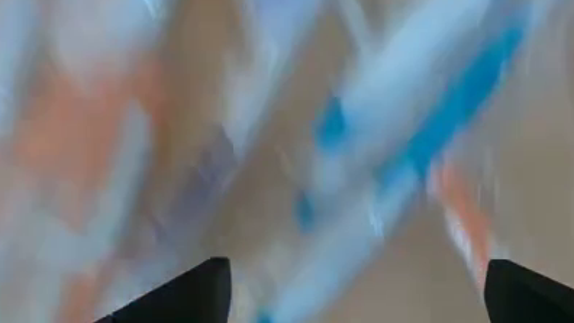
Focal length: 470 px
Prompt: What's the range from the camera to the point at (571, 259)? In centimeters, please.
Response: about 13.6 centimeters

Prompt: How far into the scene is the point at (484, 52), counting from the camera? In centimeters, please.
Response: about 13.5 centimeters

Prompt: How far back from the lens is the point at (571, 32)? In centimeters, please.
Response: about 13.0 centimeters

Prompt: From where this photo was taken, how far away is the point at (406, 141)? In centimeters, please.
Response: about 14.2 centimeters

Prompt: What is the distance between the camera and the point at (41, 232)? In centimeters, please.
Response: about 16.8 centimeters

Prompt: Looking at this photo, what's the depth of the point at (200, 48)? In centimeters, please.
Response: about 15.2 centimeters

